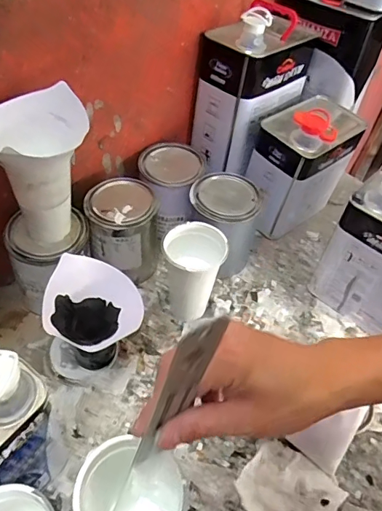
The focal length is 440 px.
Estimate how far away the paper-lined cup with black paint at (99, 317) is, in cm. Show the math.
Edge pixels: (79, 255), (79, 382)
Physical size ~ 16.2 cm
Size in the image = 382 - 255 = 127 px
Depth = focal length * physical size / size in the image = 440 * 16.2 / 127 = 56.1 cm
